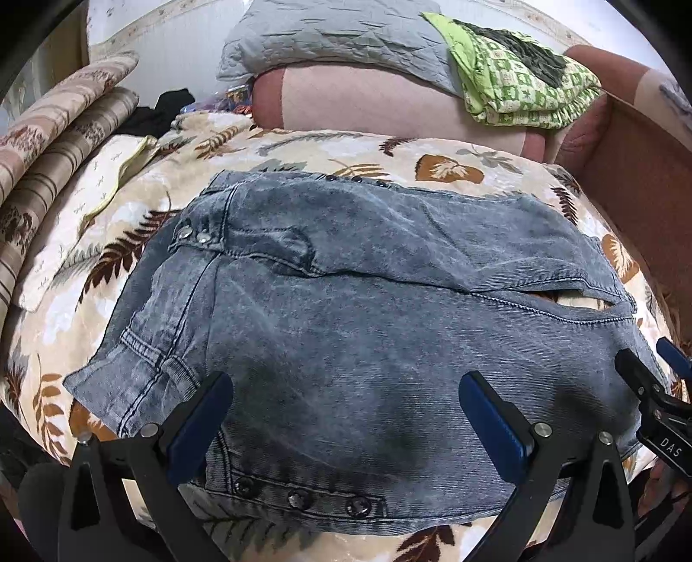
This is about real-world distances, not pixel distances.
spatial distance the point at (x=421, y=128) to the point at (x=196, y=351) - 63.4 cm
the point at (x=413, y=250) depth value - 21.8 cm
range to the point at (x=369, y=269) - 21.7 cm
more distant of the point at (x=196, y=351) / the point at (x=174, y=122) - the point at (x=174, y=122)
